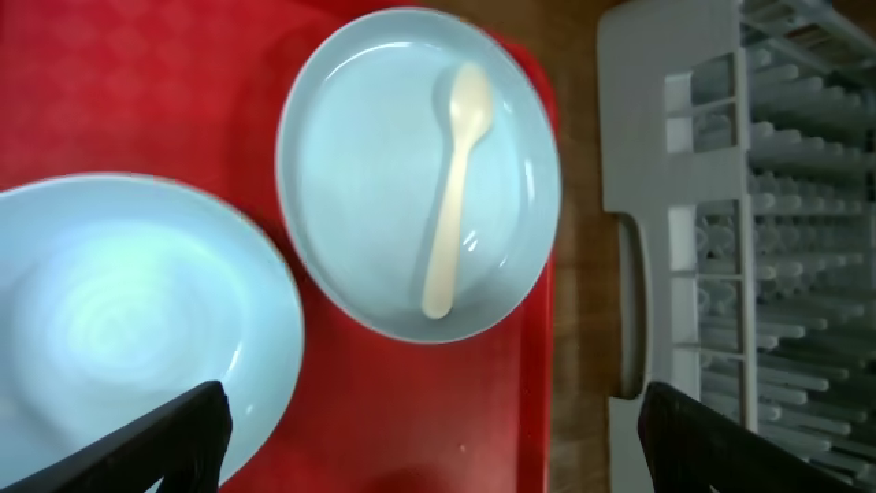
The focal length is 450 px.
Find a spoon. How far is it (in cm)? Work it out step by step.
Pixel: (470, 95)
Edge pixels: (442, 317), (477, 64)
Size in pixels = √((477 − 442)² + (317 − 64)²) = 255 px
True size ≈ 15.7 cm
Distance from the camera = focal length × true size / size in pixels = 450 × 15.7 / 255 = 27.7 cm
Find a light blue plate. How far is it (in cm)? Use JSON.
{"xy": [363, 137], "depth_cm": 24.2}
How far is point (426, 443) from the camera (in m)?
0.266
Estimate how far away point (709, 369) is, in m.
0.309
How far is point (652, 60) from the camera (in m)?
0.325
